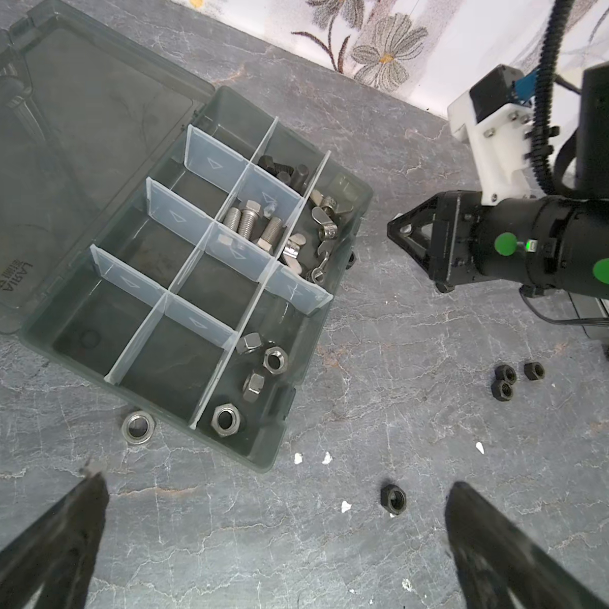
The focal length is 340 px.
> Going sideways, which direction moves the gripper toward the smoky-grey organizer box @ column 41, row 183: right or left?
left
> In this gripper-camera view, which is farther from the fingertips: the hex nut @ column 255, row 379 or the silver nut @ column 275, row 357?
silver nut
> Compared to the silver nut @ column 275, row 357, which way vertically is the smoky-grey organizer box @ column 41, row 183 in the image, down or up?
up
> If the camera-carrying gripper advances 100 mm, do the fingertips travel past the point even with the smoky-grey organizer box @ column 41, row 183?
no
